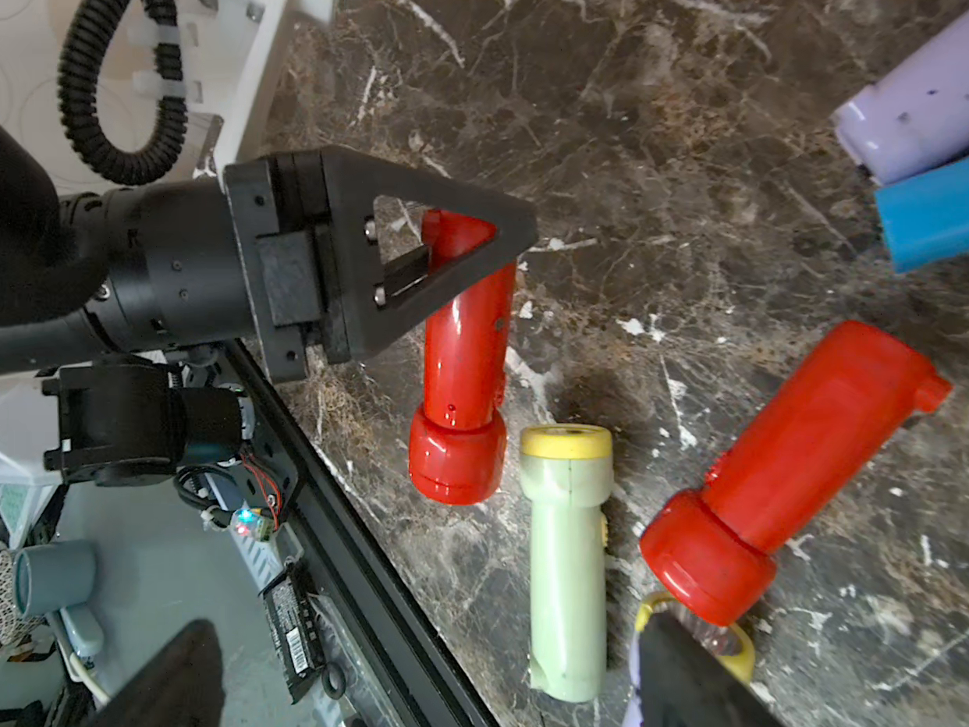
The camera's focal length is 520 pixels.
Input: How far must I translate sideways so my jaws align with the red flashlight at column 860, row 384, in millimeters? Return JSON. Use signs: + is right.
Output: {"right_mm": 153}
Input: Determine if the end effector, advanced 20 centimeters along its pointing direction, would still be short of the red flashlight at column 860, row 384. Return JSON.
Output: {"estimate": false}
